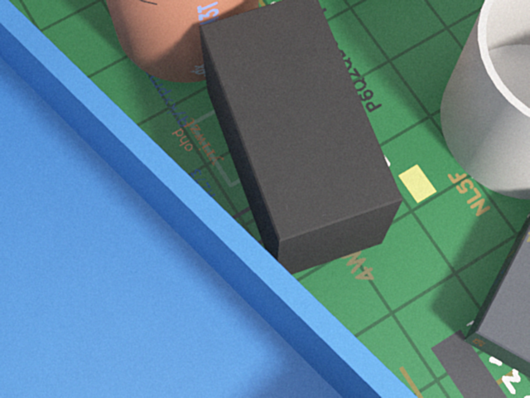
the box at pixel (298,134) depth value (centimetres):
35.2
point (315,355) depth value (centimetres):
35.3
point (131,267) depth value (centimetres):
39.8
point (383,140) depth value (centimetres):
42.1
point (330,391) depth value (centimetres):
38.1
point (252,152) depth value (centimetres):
34.9
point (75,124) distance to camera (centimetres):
40.1
